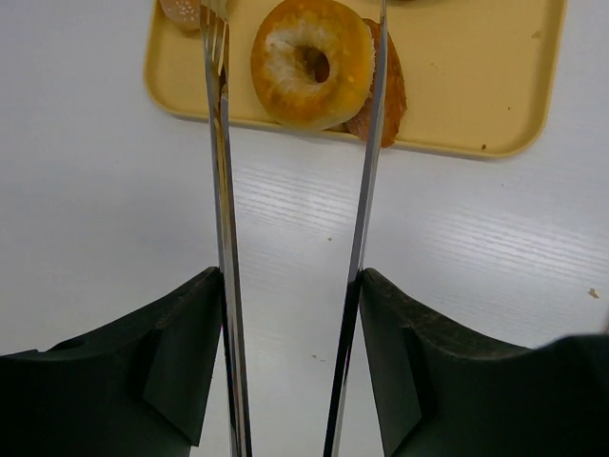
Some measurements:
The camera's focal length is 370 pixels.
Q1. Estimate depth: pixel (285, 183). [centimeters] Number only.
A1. 30

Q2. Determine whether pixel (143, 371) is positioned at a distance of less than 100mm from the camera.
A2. Yes.

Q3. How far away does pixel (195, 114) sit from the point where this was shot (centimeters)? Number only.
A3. 29

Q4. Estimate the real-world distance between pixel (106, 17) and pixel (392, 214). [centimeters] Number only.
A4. 29

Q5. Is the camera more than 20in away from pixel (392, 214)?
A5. No.

